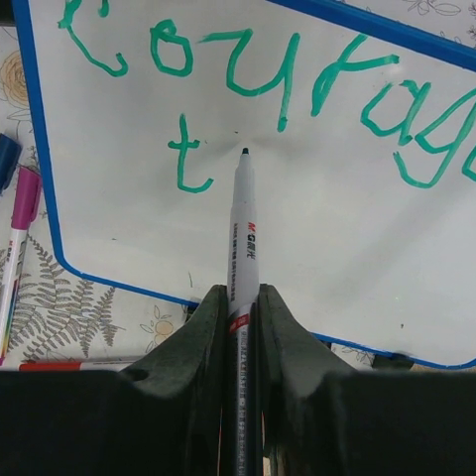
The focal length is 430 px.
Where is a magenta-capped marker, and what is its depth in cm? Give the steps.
Location: (29, 185)
Endpoints: (22, 229), (31, 171)
Apparent span = sqrt((31 - 22)^2 + (229 - 171)^2) = 59 px
Actual span ≈ 4.0 cm
Depth = focal length * actual span / apparent span = 430 * 4.0 / 59 = 29.2 cm
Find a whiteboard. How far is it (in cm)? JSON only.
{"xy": [431, 252], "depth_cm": 22.3}
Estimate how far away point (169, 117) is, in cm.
18.4
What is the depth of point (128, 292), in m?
0.313
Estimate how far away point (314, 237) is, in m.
0.230
